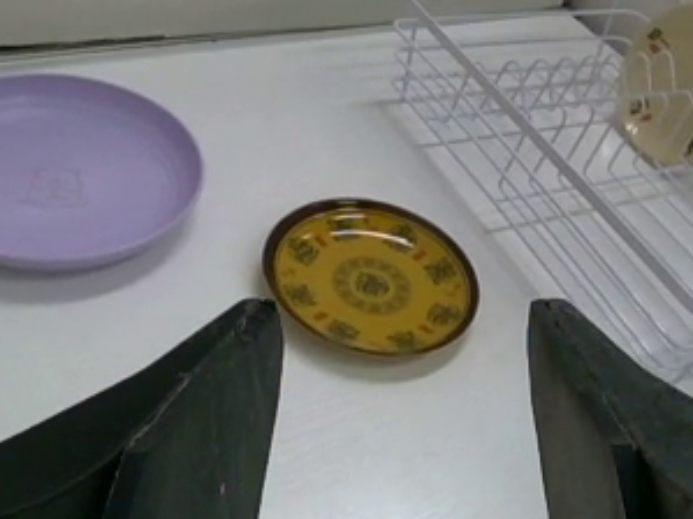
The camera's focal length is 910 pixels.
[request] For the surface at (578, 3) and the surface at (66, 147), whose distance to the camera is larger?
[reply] The surface at (578, 3).
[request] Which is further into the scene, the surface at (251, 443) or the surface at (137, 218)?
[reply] The surface at (137, 218).
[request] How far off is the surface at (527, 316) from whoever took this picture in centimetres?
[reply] About 64.5cm.
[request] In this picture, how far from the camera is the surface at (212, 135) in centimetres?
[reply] About 72.1cm.
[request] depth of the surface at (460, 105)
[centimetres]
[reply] About 83.3cm.
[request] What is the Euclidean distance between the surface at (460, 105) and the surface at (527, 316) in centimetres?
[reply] About 26.4cm.
